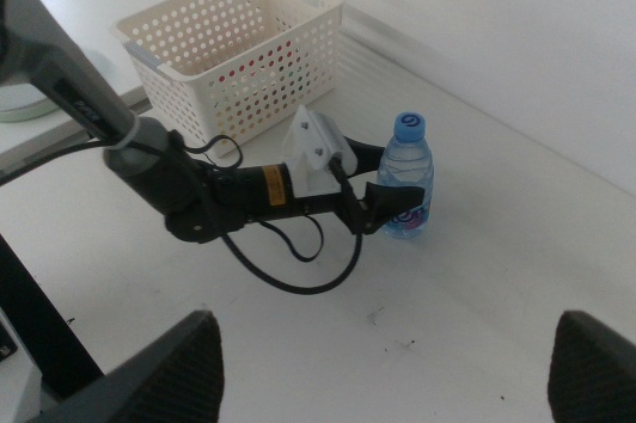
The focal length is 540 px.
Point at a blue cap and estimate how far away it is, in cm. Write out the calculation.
Location: (410, 122)
Endpoints: (395, 127), (424, 127)
Size in pixels = 424 - 395 = 29 px
Actual size: about 3.0 cm
Depth = focal length * actual size / size in pixels = 540 * 3.0 / 29 = 55.9 cm
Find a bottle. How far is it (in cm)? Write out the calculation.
Location: (404, 170)
Endpoints: (378, 175), (433, 175)
Size in pixels = 433 - 378 = 55 px
Actual size: about 6.0 cm
Depth = focal length * actual size / size in pixels = 540 * 6.0 / 55 = 58.9 cm
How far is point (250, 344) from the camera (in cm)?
57.6
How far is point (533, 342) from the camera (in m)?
0.58
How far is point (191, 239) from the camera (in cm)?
51.1
